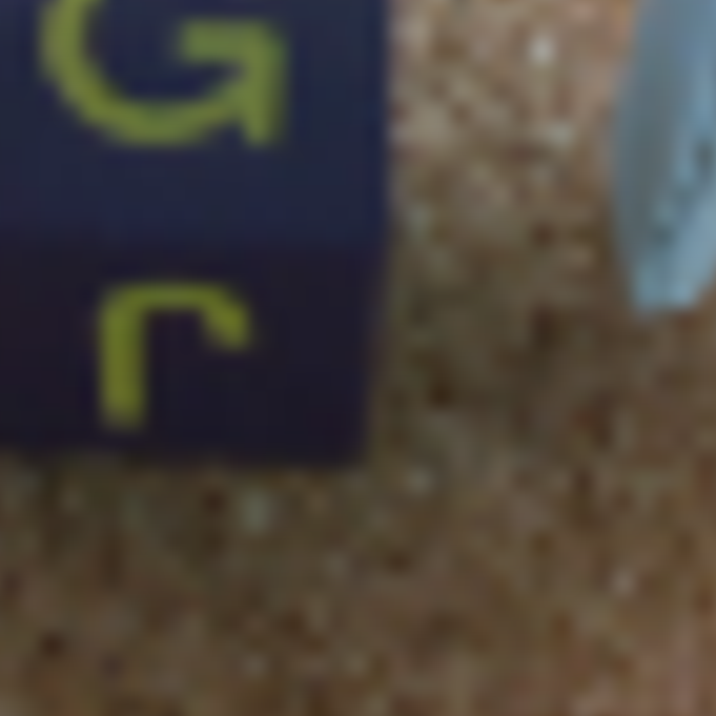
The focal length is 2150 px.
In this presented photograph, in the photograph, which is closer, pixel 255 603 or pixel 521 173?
pixel 255 603

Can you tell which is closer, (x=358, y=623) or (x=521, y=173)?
(x=358, y=623)

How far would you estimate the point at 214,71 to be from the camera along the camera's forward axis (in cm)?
16.2

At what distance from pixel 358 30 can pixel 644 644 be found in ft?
0.182

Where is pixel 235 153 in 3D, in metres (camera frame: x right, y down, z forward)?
(-0.009, -0.015, 0.159)

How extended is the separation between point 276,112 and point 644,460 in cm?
4.9

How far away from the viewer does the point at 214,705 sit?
175 millimetres

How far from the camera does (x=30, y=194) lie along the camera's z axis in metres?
0.157

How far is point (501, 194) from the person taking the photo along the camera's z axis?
0.200 m

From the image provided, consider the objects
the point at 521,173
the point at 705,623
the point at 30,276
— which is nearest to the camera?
the point at 30,276

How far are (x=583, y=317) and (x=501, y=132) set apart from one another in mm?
21

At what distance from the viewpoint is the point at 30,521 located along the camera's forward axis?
0.596 ft

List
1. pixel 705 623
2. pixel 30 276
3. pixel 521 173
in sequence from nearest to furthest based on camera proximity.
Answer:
pixel 30 276 < pixel 705 623 < pixel 521 173

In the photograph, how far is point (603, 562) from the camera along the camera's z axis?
0.183 m

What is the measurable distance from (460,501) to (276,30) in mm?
45

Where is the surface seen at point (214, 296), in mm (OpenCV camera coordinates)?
(-11, -5, 162)

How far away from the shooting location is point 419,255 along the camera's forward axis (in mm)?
197

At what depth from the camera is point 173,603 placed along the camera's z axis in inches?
7.04

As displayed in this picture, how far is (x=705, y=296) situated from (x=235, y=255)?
55mm

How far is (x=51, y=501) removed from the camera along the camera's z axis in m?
0.183

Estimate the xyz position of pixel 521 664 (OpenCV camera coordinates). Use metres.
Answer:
(0.013, 0.025, 0.178)

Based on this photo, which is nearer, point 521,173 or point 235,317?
point 235,317

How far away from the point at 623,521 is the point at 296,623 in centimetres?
2.9
